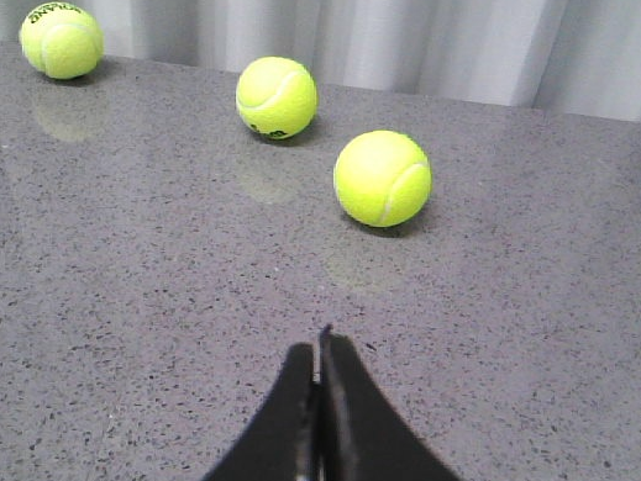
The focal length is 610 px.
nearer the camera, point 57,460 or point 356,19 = point 57,460
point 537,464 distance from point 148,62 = 50.8 centimetres
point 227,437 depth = 28.0 centimetres
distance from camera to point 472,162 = 52.4 centimetres
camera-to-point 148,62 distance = 60.9 centimetres
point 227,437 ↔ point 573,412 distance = 17.5 centimetres
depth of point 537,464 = 29.1 centimetres
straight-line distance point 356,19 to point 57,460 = 48.6 centimetres
